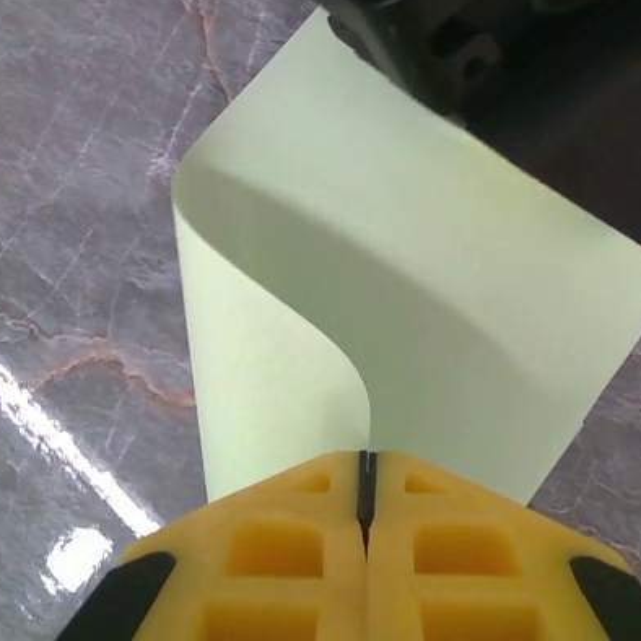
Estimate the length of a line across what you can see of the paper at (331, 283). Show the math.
True size ≈ 9.4 cm
Edge pixels: (176, 217), (595, 396)
Apparent size = √((595 − 176)² + (396 − 217)²) = 456 px
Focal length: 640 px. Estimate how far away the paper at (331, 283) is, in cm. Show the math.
Distance = focal length × true size / apparent size = 640 × 9.4 / 456 = 13.2 cm
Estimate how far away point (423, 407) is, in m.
0.129
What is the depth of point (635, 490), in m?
0.125
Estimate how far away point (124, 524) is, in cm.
12.8
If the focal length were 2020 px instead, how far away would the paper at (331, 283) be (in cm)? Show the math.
Distance = focal length × true size / apparent size = 2020 × 9.4 / 456 = 41.6 cm
